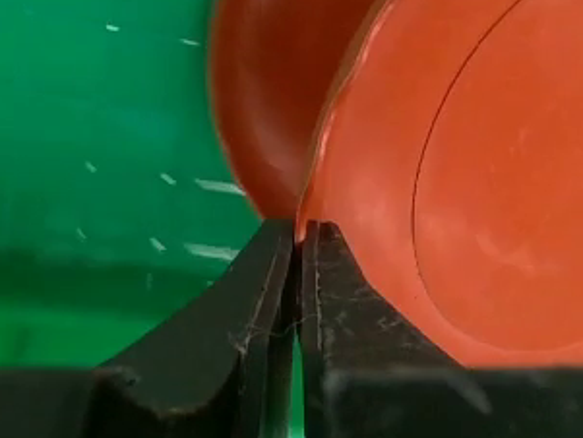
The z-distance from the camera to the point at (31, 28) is 24.4 cm.
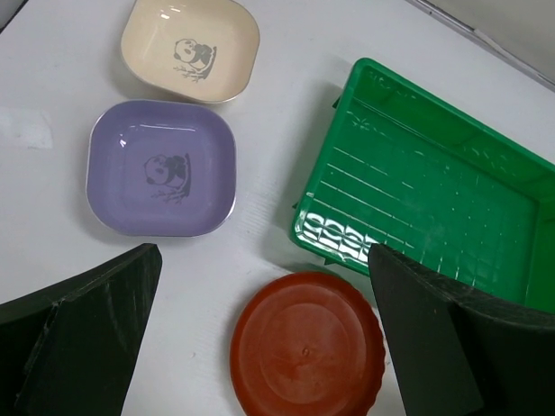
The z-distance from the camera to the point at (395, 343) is 12.0 cm.
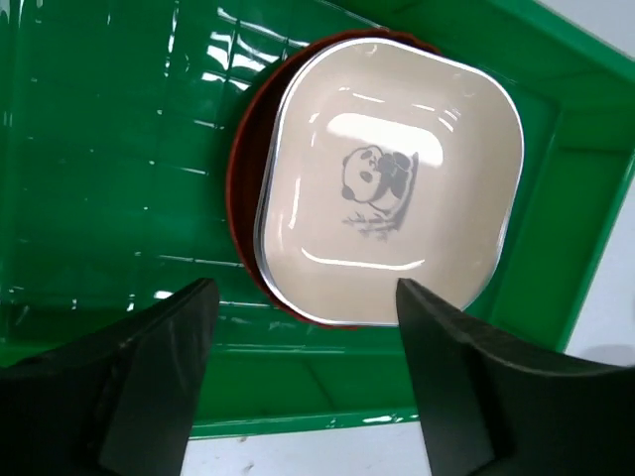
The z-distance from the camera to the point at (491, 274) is 23.1 cm.
